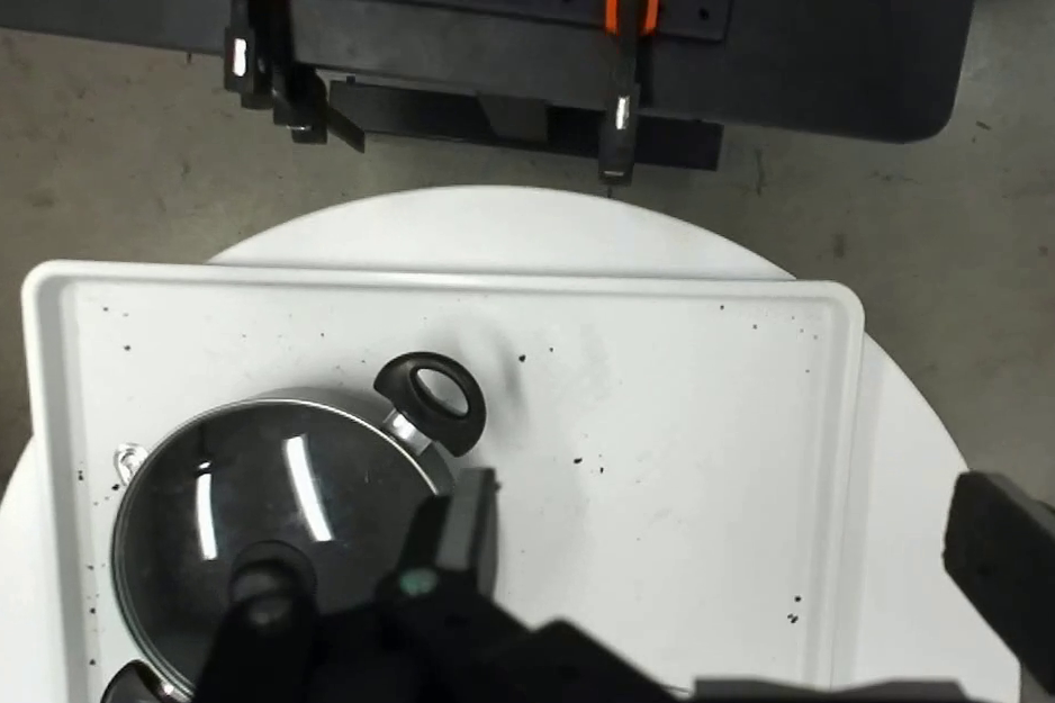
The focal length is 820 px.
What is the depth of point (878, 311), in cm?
141.3
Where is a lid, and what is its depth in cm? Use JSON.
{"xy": [279, 479], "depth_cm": 62.5}
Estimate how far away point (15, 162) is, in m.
1.380
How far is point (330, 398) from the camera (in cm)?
58.3
